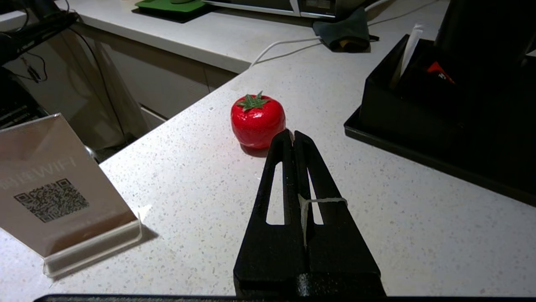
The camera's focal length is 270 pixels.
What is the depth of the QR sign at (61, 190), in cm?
25.3
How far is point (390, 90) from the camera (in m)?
0.329
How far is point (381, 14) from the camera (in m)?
0.733
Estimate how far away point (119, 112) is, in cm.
150.8
